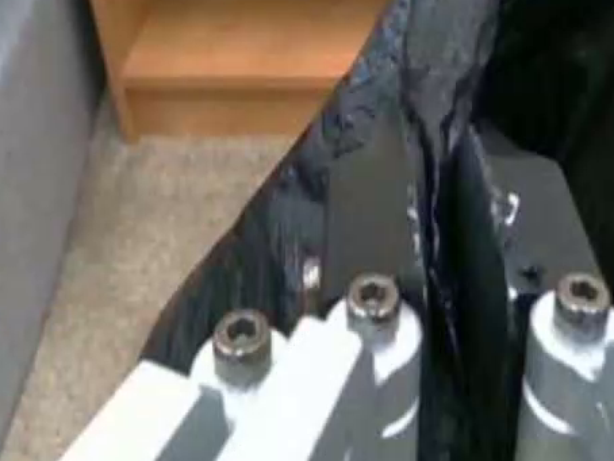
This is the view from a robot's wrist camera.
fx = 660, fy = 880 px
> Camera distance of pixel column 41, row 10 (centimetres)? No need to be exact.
approximately 61 centimetres
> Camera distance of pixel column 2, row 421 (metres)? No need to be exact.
approximately 0.55 metres
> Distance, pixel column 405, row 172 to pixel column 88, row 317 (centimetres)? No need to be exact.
approximately 56 centimetres
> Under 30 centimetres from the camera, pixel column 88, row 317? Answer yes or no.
no
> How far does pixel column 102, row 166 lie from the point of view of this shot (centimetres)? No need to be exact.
approximately 73 centimetres
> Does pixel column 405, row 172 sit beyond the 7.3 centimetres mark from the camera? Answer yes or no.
yes
